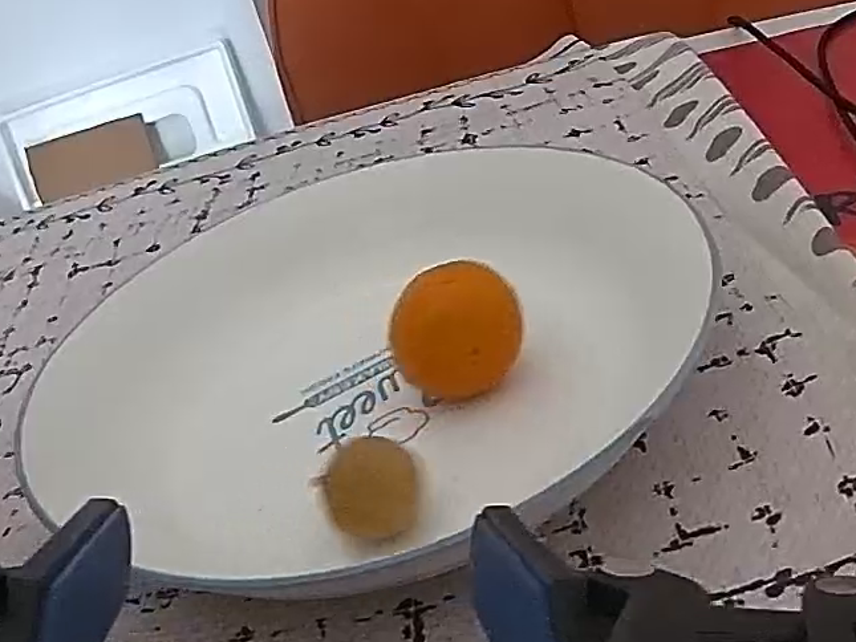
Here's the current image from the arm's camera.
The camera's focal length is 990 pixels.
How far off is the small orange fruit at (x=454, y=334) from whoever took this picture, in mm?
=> About 270 millimetres from the camera.
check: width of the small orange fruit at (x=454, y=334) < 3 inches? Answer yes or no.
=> yes
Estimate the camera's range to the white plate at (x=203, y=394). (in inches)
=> I'd say 12.7 inches.
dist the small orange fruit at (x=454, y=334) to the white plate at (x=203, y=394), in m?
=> My estimate is 0.094 metres.
